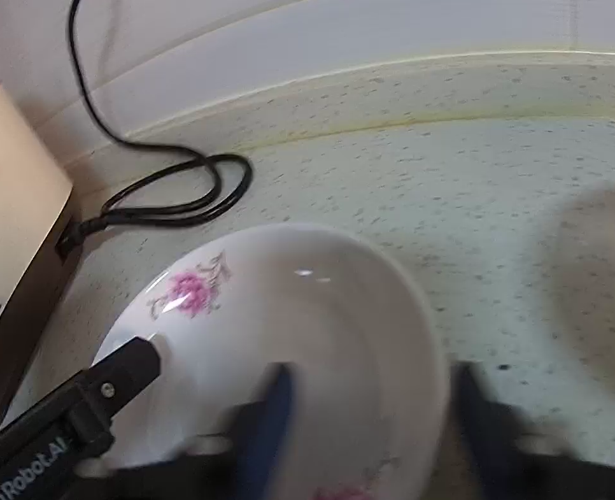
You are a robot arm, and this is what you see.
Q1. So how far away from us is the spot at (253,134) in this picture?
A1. 271 mm.

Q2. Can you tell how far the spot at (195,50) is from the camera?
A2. 243 mm.

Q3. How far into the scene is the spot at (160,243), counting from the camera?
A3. 242 mm.

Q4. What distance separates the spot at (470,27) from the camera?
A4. 185 mm.

